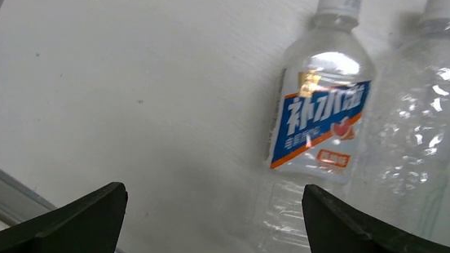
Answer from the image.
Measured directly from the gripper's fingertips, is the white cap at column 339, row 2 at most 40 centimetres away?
Yes
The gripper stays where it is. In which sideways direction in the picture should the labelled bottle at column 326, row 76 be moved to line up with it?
Left
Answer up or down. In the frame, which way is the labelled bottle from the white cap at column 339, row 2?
Down
